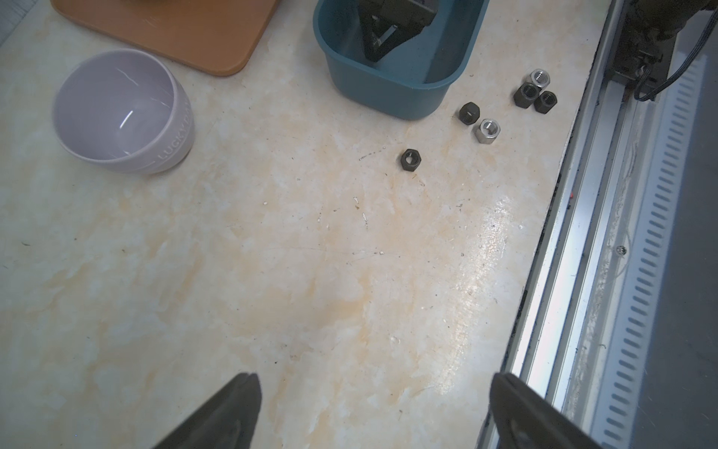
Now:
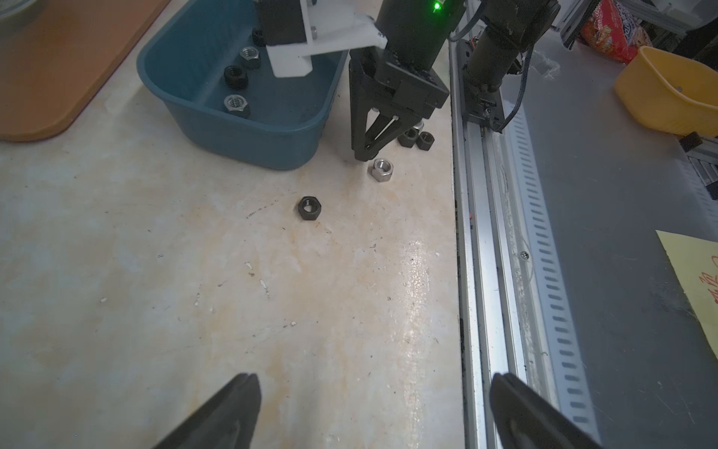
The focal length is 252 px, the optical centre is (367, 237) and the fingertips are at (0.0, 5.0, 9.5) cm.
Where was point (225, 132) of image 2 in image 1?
[356, 82]
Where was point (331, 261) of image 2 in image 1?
[420, 210]
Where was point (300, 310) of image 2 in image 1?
[388, 244]
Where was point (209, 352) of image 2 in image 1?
[323, 256]
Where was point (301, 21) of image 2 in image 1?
out of view
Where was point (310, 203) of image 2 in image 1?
[412, 156]
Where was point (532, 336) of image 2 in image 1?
[596, 328]
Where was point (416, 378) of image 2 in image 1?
[468, 322]
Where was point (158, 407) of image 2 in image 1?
[292, 280]
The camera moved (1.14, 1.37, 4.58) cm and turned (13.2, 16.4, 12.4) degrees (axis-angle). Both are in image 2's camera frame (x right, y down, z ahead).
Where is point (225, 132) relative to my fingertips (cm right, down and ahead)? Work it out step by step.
Match in image 1: (356, 82)
Lens distortion: small, but non-square pixels can throw off triangulation
Estimated depth ~ 22.8 cm
Right of the camera ~ -12.9 cm
Down from the camera ~ -9.0 cm
Offset = (right, down, depth) - fingertips = (-12.9, -9.0, 22.8) - (0.0, 5.0, 9.5) = (-12.9, -14.0, 13.3) cm
Between the fingers? no
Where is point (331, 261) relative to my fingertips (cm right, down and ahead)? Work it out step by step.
Match in image 1: (420, 210)
Lens distortion: small
With the camera's turn undone = (420, 210) rotated by (-13.2, -16.4, -12.4) degrees = (347, 265)
Disparity in x = 347 - 331 = 16 px
Pixels from centre = 347 - 367 = -20 px
Depth = (focal length * move right - pixels from centre * move ahead) / disparity = (252 * 1.14 - (-20) * 4.58) / 16 = (287.28 - (-91.6)) / 16 = 378.88 / 16 = 23.7 cm
Right of the camera ~ -3.4 cm
Down from the camera ~ 2.1 cm
Offset = (right, down, depth) - fingertips = (-3.4, 2.1, 23.7) - (0.0, 5.0, 9.5) = (-3.4, -2.9, 14.2) cm
Between the fingers? no
